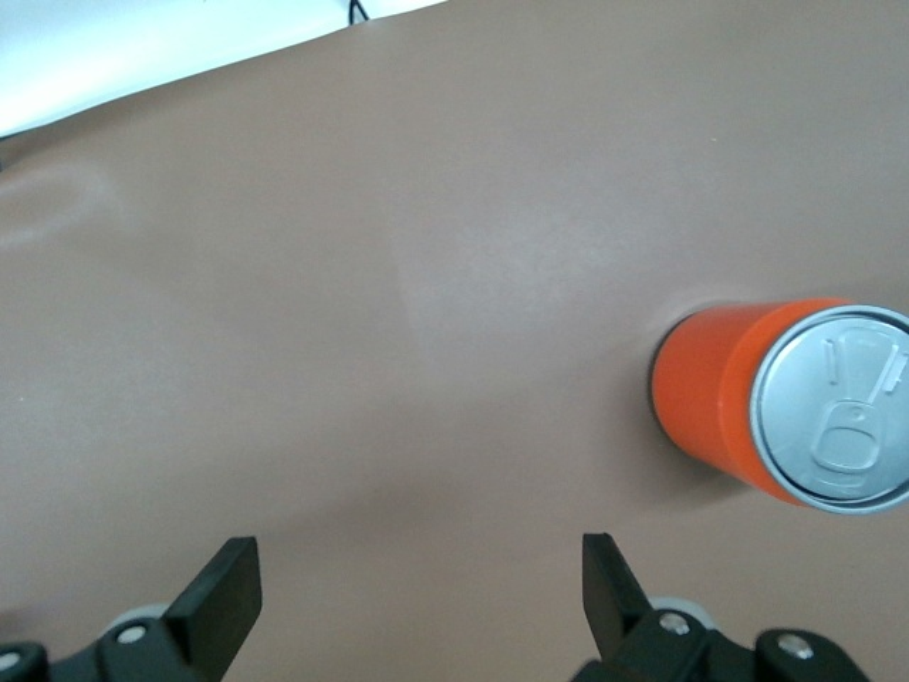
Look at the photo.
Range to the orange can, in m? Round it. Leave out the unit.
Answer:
0.44
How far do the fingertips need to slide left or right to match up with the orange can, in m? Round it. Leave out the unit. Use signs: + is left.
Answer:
-0.27
